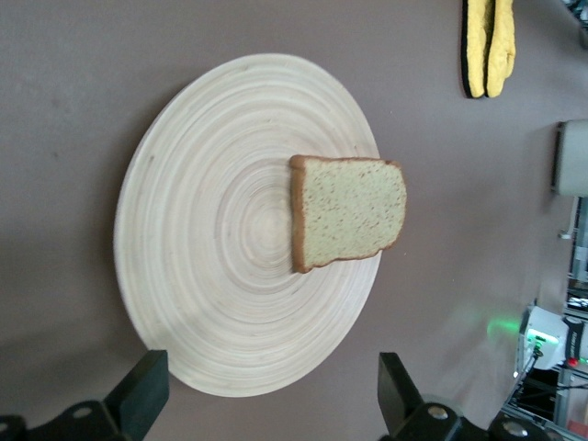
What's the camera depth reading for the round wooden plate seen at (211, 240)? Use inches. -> roughly 11.6 in
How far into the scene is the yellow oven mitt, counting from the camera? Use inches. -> roughly 24.2 in
